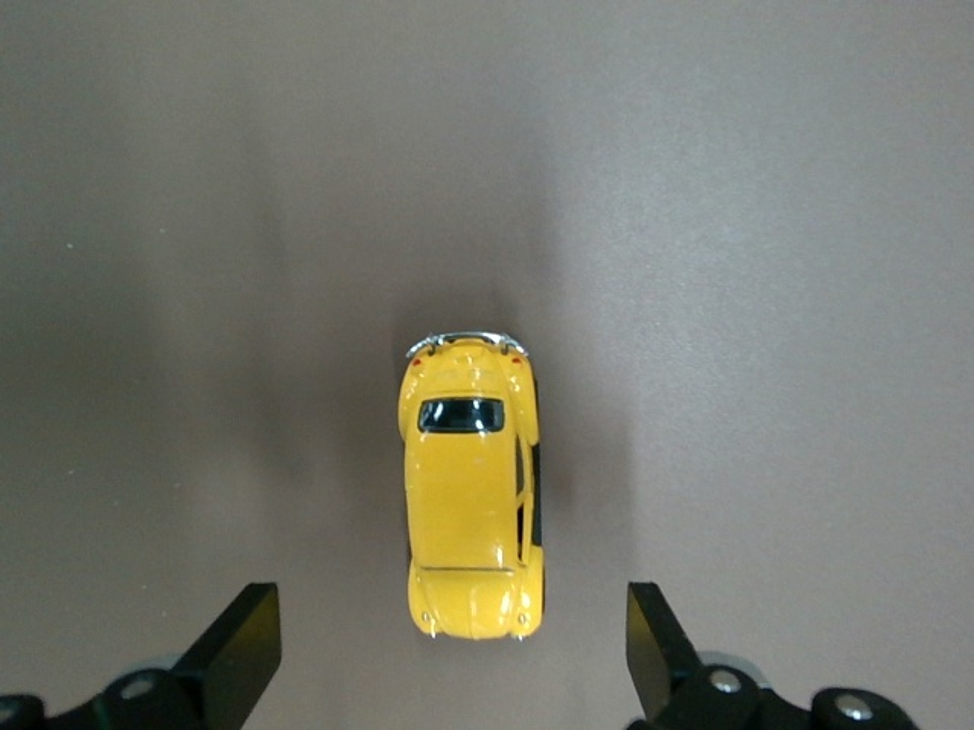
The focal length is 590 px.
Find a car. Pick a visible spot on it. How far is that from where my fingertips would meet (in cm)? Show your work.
Where the fingertips would meet: at (454, 594), depth ≈ 16.4 cm
Car: at (467, 394), depth ≈ 18.0 cm
Ahead = object depth - fingertip depth = 18.0 - 16.4 = 1.6 cm
Right of the fingertips ≈ 0.3 cm
Down from the fingertips ≈ -5.5 cm
Distance = √(ahead² + right² + down²) = √(1.6² + 0.3² + (-5.5)²) = 5.7 cm
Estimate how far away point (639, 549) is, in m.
0.212
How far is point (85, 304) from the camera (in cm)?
21.5
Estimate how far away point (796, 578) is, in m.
0.209
